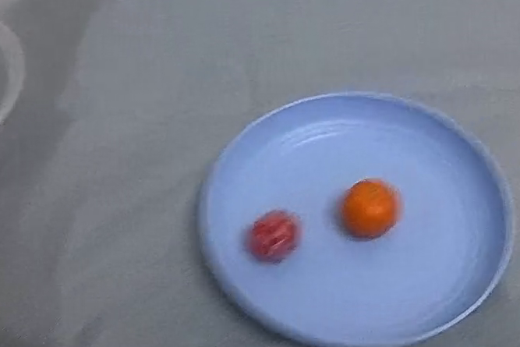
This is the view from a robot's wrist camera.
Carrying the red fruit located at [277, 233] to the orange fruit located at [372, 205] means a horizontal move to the right in the frame.
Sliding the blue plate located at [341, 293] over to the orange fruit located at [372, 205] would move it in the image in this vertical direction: up.
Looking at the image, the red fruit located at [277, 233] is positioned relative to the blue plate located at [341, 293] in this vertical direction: up.
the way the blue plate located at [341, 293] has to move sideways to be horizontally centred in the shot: left.
